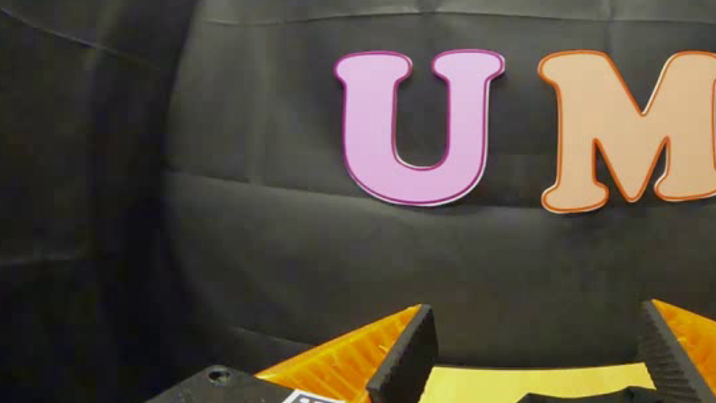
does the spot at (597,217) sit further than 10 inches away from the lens Yes
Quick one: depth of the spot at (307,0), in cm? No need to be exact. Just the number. 77
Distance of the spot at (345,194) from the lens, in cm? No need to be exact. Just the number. 75
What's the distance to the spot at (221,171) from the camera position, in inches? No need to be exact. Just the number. 33
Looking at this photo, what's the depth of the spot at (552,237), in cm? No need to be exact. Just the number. 61
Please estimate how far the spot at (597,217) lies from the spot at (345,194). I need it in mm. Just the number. 427
